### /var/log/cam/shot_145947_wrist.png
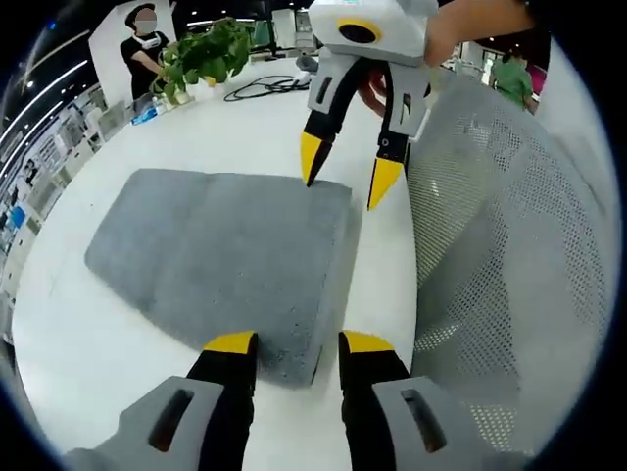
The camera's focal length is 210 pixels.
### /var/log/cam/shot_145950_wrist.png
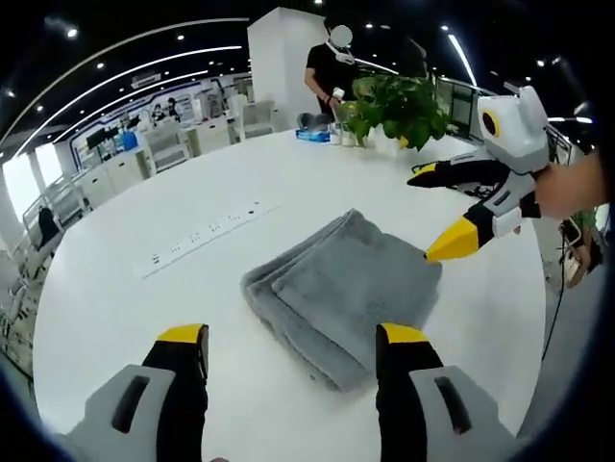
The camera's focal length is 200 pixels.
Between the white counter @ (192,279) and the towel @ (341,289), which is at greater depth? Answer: white counter
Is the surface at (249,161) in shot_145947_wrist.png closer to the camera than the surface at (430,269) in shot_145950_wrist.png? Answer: no
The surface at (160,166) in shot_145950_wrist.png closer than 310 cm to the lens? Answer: yes
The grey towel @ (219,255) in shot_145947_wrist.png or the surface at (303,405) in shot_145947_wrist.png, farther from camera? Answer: grey towel @ (219,255) in shot_145947_wrist.png
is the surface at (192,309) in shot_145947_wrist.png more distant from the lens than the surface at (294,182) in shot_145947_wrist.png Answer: no
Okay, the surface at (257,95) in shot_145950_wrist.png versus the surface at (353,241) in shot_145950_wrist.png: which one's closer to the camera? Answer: surface at (353,241) in shot_145950_wrist.png
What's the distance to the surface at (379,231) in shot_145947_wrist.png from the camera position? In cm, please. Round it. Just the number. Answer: 20
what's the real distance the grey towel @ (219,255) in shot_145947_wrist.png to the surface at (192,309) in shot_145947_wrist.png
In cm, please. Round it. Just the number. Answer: 5
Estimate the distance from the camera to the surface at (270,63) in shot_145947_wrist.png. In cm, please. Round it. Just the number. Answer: 99
